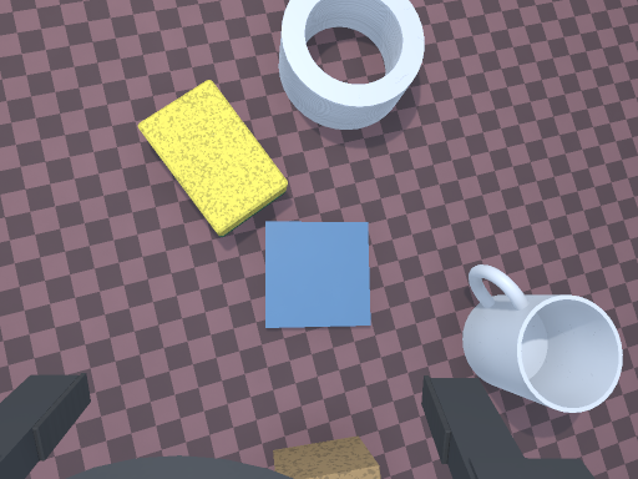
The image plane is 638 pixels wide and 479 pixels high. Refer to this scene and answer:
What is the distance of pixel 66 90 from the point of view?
35.2 cm

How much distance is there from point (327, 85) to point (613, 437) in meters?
0.375

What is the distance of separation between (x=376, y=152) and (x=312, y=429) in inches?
9.07

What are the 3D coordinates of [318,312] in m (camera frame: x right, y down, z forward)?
(0.000, 0.057, 0.352)

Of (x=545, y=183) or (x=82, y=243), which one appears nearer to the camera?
(x=82, y=243)

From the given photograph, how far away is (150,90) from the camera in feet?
1.185

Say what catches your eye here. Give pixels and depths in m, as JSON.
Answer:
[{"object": "mug", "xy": [552, 348], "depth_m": 0.369}, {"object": "tile", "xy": [317, 275], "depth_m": 0.355}, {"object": "sponge", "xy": [214, 157], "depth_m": 0.333}]

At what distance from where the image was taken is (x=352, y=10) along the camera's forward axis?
36.8cm

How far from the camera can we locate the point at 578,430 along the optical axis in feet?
1.231

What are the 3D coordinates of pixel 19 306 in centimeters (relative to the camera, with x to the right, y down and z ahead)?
(-22.1, 4.9, 32.9)

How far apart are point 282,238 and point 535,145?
24.4 centimetres

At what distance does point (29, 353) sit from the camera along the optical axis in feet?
1.071

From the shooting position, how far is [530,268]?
38.7 cm

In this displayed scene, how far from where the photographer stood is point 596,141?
16.16 inches

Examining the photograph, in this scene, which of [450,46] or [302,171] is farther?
[450,46]

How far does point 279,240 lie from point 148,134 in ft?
0.409

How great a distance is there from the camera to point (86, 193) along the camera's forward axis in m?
0.345
